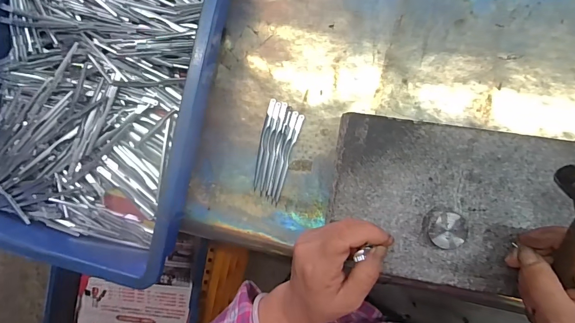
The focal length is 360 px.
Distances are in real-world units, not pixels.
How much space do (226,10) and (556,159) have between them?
0.373m

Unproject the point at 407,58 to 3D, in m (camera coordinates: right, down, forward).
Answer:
(0.133, -0.115, 0.397)

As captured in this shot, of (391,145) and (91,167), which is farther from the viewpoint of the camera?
(91,167)

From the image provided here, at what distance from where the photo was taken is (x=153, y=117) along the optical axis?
0.427 m

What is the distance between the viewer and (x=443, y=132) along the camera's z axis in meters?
0.342

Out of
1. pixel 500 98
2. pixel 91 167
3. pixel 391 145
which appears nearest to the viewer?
pixel 391 145

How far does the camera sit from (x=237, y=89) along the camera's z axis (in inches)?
16.70

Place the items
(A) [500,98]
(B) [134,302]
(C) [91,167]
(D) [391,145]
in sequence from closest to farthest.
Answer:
(D) [391,145] → (A) [500,98] → (C) [91,167] → (B) [134,302]

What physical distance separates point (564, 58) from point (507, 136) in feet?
0.433

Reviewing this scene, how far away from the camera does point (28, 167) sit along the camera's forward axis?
422mm

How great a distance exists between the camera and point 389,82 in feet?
1.314

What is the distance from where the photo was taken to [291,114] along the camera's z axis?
1.362ft

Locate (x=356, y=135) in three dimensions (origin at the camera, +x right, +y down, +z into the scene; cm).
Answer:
(6.8, -2.6, 35.1)

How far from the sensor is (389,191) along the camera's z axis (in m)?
0.350

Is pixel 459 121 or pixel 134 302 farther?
pixel 134 302

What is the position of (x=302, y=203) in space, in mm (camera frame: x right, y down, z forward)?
(18, 49, 421)

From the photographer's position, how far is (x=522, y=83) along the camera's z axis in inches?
15.10

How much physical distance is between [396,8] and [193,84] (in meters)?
0.237

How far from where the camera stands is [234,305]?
15.81 inches

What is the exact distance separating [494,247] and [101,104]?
439 millimetres

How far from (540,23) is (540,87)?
67mm

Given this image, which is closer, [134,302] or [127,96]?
[127,96]

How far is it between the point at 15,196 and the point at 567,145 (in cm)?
58.6
